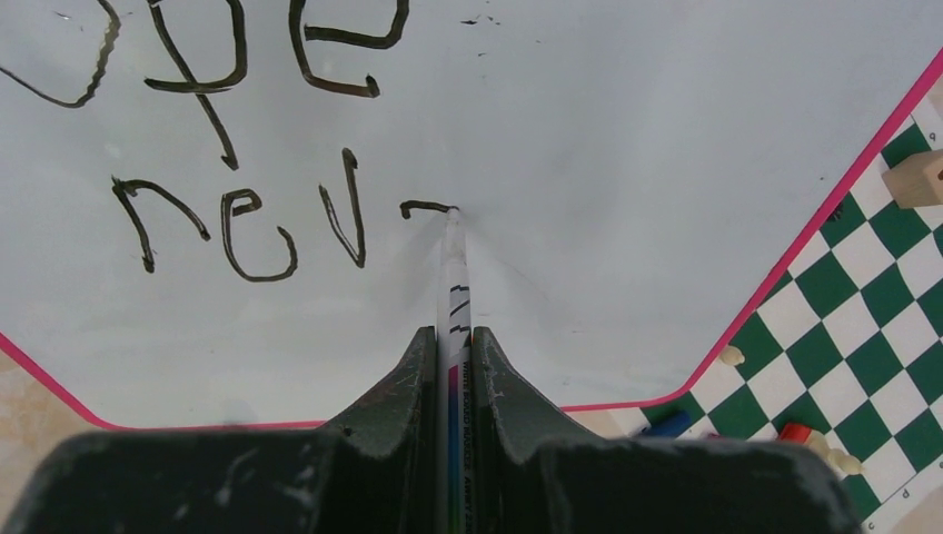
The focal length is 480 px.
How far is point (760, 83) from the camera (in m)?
0.150
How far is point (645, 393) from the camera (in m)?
0.299
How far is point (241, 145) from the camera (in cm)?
14.8
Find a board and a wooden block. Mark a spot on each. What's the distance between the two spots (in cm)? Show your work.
Board: at (230, 128), depth ≈ 14.4 cm
Wooden block: at (914, 178), depth ≈ 33.5 cm
Difference across the image ≈ 38.6 cm
Depth difference = 33.5 - 14.4 = 19.1 cm
Total distance = sqrt(difference across the image^2 + depth difference^2) = sqrt(38.6^2 + 19.1^2) = 43.1 cm
